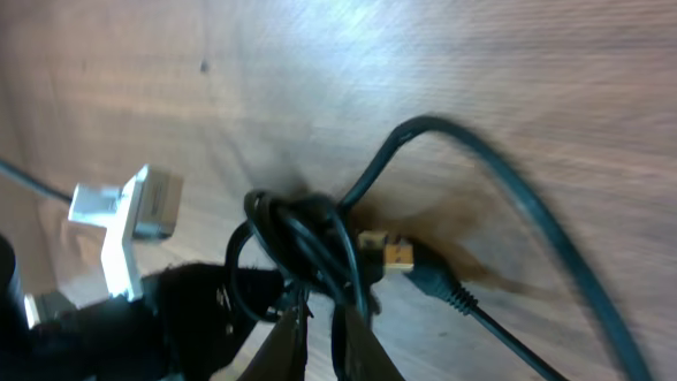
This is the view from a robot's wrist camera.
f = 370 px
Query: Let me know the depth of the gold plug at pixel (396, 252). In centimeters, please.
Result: 20 cm.
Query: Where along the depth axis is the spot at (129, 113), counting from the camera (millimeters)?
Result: 382 mm.
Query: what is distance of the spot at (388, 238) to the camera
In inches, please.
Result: 8 in.
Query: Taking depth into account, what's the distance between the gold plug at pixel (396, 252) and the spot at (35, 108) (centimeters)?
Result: 66 cm.
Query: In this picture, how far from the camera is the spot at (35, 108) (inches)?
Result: 23 in.
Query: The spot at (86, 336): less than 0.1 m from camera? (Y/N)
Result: N.
